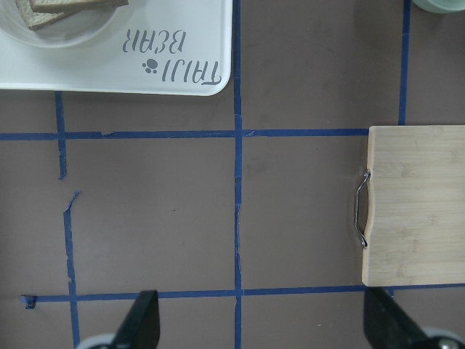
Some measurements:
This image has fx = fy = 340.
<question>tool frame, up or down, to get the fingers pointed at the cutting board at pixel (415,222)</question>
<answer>It's down in the gripper's frame.</answer>
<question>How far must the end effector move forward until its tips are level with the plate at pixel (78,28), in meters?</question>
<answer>Roughly 0.305 m ahead of the tips.</answer>
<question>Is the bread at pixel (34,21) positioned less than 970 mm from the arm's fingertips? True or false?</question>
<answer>True.</answer>
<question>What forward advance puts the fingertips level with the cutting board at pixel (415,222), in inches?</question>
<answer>The cutting board at pixel (415,222): 12.8 in.</answer>
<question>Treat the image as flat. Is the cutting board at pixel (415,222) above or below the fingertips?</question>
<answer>The cutting board at pixel (415,222) appears above the fingertips in the image.</answer>
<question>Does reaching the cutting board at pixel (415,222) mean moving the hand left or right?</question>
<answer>Right, judging by the image.</answer>
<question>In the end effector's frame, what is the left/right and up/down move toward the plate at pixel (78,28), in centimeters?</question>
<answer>Go 21.7 cm to the left and 21.6 cm up.</answer>
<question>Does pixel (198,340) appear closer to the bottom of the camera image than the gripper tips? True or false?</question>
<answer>True.</answer>
